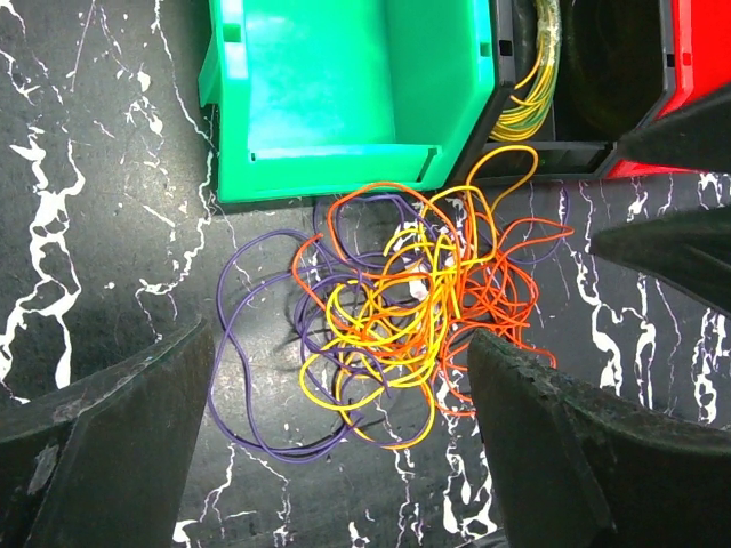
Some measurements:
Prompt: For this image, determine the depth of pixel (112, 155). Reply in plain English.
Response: Roughly 23.3 cm from the viewpoint.

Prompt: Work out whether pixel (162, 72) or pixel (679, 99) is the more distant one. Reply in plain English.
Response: That would be pixel (679, 99).

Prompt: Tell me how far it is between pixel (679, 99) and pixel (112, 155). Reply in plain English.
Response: Close to 30.1 cm.

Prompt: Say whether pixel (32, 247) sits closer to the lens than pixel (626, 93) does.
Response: Yes

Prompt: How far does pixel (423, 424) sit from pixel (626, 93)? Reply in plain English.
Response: It's about 23.0 cm.

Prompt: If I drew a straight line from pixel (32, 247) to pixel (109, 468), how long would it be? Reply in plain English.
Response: ~18.1 cm

